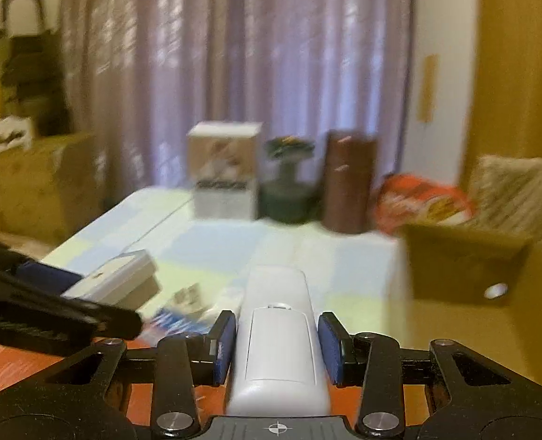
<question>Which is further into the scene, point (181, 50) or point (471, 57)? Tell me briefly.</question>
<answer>Point (181, 50) is farther.</answer>
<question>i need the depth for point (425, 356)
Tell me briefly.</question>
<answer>0.08 m, roughly.</answer>
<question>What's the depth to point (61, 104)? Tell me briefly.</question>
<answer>Somewhere near 1.75 m.</answer>
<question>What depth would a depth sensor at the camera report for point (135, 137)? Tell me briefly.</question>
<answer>Estimated at 1.73 m.</answer>
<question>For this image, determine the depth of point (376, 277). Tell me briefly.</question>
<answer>0.55 m from the camera.</answer>
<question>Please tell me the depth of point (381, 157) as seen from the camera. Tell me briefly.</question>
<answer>Looks like 1.52 m.</answer>
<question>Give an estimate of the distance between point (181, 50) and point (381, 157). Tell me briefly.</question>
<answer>approx 1.06 m</answer>
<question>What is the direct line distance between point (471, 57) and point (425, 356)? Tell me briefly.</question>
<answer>I get 0.76 m.</answer>
